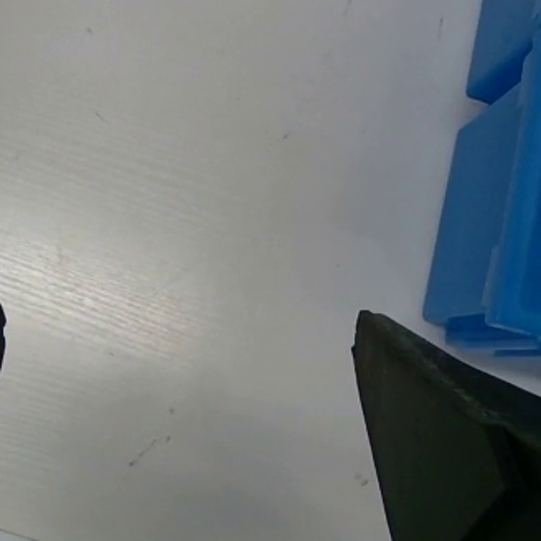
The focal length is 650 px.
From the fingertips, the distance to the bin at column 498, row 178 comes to 24.8 centimetres.
